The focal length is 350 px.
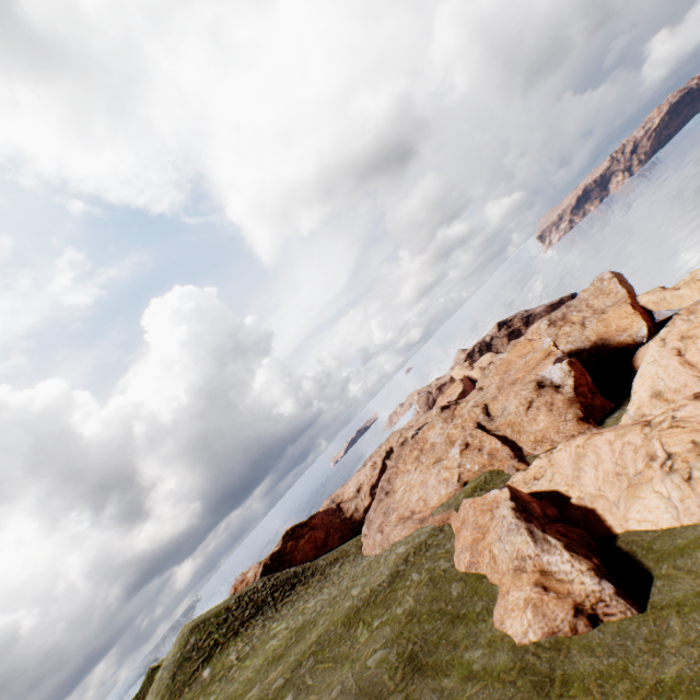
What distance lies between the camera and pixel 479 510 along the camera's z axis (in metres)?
25.0

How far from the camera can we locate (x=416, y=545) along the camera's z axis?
29609 millimetres

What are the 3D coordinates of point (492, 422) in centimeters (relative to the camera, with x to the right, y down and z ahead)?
(1765, 899, 4328)

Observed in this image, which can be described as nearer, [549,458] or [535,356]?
[549,458]

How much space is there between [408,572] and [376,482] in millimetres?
48742

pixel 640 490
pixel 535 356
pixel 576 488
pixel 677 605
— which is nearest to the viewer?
pixel 677 605

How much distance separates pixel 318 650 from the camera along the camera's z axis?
22531mm

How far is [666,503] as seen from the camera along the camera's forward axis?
15305 mm

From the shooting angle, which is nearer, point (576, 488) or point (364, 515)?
point (576, 488)

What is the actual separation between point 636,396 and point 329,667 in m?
25.8

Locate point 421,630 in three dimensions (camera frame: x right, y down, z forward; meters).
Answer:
(3.64, 14.27, 17.80)

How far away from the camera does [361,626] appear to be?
2247cm

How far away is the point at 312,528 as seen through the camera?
200ft

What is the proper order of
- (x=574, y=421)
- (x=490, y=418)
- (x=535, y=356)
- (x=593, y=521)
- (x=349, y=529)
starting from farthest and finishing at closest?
(x=349, y=529), (x=535, y=356), (x=490, y=418), (x=574, y=421), (x=593, y=521)

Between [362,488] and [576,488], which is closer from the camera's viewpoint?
[576,488]

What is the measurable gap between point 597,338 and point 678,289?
11.5m

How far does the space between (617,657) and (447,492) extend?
2729cm

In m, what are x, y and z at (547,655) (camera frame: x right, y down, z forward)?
(6.94, 10.75, 12.30)

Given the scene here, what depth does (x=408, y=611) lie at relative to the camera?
2045cm

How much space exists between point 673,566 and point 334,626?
20756 millimetres

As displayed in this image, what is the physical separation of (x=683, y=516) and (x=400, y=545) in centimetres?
2265

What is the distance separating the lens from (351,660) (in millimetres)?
19156

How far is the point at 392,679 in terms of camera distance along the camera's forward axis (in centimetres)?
1522
